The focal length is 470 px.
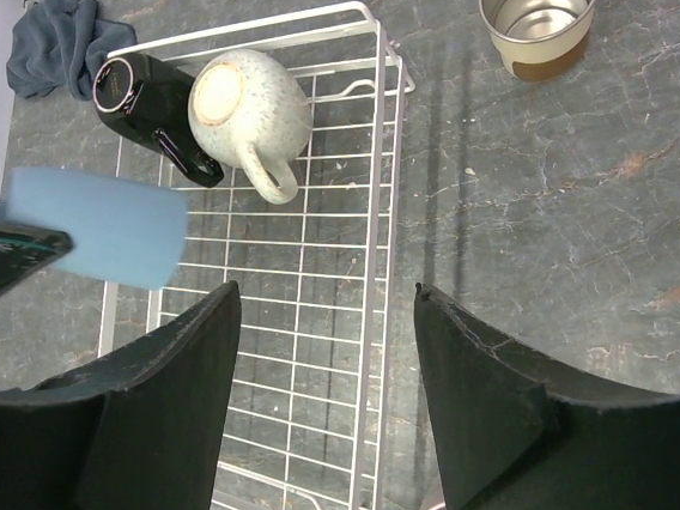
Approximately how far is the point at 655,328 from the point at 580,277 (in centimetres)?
6.0

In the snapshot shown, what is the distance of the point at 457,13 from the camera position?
42.1 centimetres

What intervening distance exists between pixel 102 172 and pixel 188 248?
0.190 meters

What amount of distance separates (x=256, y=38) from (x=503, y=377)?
0.526 meters

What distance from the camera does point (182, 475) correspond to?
0.092 metres

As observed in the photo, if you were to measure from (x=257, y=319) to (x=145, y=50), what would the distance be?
0.894 ft

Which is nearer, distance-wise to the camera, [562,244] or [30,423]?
[30,423]

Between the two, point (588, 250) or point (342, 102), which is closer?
point (588, 250)

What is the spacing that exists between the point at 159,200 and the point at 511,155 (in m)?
0.282

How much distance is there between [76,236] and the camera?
11.08 inches

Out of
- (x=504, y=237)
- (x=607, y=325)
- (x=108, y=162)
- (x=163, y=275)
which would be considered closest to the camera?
(x=163, y=275)

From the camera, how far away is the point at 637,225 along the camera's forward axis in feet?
1.147

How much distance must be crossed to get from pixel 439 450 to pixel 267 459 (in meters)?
0.393

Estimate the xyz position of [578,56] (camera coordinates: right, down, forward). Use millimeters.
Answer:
(187, -155, 363)

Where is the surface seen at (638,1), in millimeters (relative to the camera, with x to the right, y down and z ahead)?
(233, -197, 361)

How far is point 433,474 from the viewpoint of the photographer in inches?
15.66

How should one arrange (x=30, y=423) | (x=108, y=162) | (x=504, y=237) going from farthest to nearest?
(x=108, y=162) → (x=504, y=237) → (x=30, y=423)

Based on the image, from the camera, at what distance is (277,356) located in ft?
1.549

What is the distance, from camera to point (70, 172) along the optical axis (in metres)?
0.293

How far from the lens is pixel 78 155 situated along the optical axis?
2.084ft

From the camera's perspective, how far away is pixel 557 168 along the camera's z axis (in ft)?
1.234

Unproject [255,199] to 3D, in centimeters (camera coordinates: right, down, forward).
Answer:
(-9.0, -6.0, 49.9)

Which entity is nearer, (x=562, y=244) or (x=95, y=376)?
(x=95, y=376)
